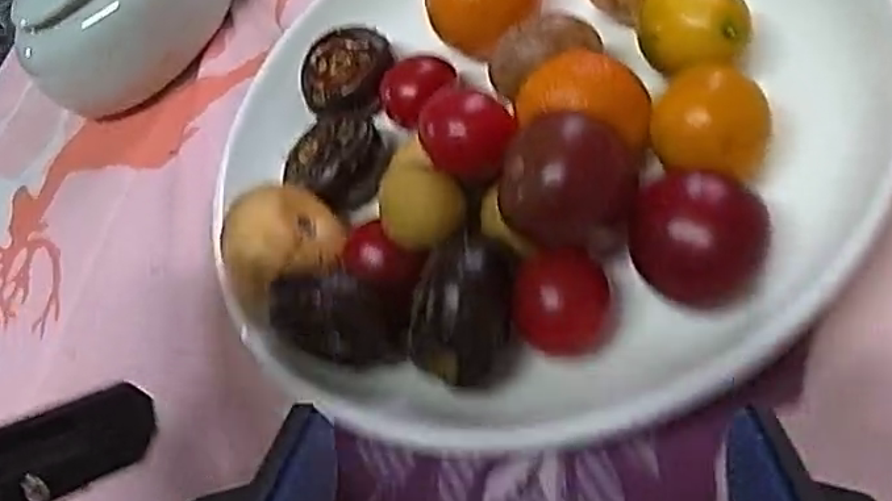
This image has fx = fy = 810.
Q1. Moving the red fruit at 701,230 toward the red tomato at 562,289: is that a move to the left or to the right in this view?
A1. left

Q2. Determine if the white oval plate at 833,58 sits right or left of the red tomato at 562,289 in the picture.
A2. right

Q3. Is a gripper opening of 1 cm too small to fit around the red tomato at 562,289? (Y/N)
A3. Y

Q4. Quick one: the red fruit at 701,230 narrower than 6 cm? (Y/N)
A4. Y

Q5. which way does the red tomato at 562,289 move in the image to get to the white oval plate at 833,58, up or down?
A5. up

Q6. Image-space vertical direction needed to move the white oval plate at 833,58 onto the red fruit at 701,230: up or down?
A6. down

